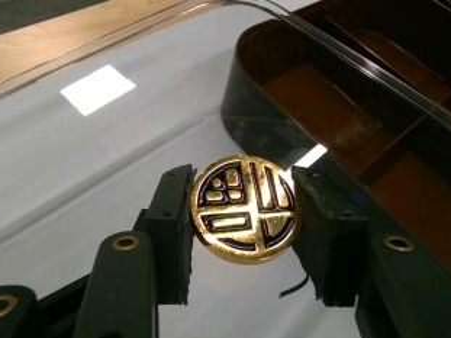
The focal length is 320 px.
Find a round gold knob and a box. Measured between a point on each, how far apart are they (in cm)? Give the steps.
Round gold knob: at (244, 211), depth ≈ 9.1 cm
Box: at (373, 122), depth ≈ 28.8 cm
Offset in the image plane ≈ 14.9 cm
Depth offset = 28.8 − 9.1 = 19.7 cm
Straight-line distance = √(offset in the image plane² + depth offset²) = √(14.9² + 19.7²) = 24.7 cm
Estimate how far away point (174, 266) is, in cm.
7.6
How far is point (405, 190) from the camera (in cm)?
25.4
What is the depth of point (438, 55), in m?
0.329
